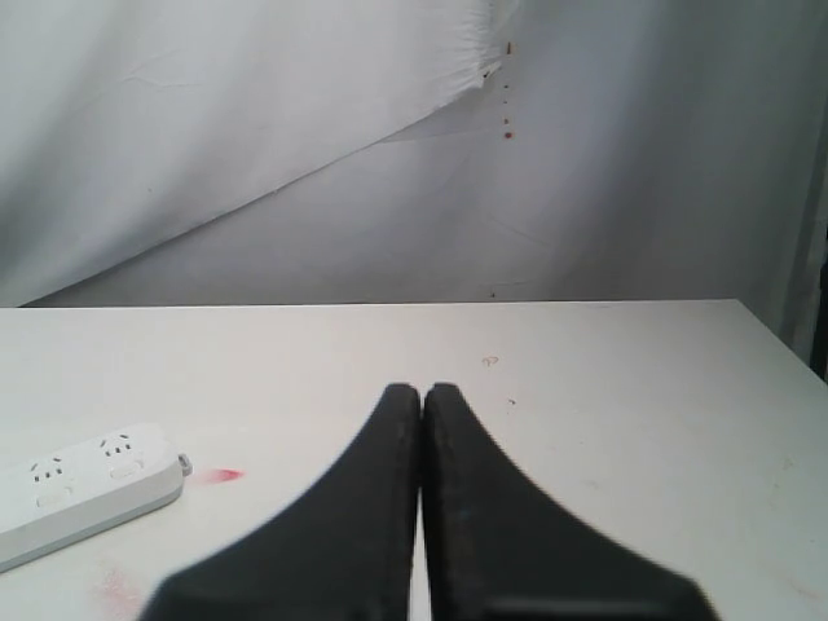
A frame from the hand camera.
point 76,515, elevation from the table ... 2.0 cm
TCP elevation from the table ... 22.0 cm
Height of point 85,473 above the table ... 2.6 cm
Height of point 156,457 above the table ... 2.6 cm
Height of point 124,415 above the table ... 0.0 cm
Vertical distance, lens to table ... 29.8 cm
